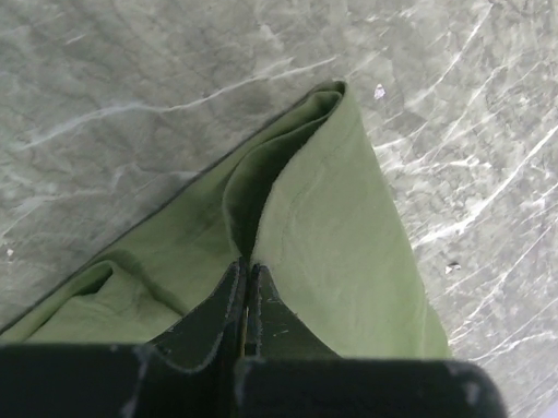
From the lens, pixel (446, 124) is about 24.8 centimetres away.
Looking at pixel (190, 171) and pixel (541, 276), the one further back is pixel (541, 276).
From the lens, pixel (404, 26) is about 20.1 centimetres away.
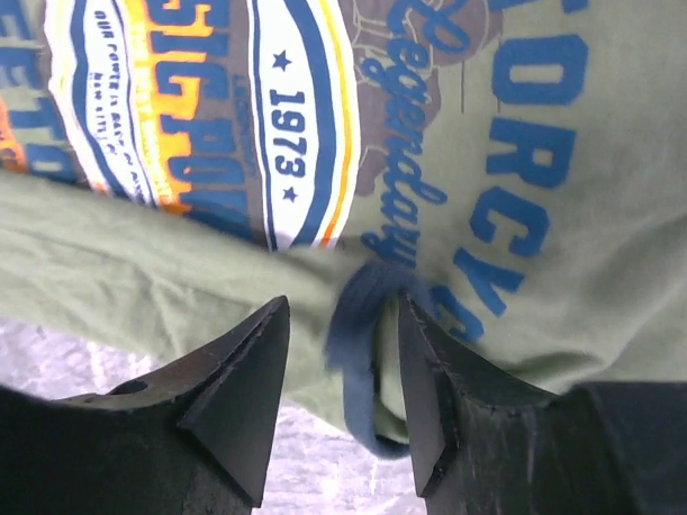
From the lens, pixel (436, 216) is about 16.6 centimetres away.
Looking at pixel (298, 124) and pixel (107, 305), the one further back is pixel (107, 305).
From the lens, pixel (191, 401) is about 6.9 centimetres away.
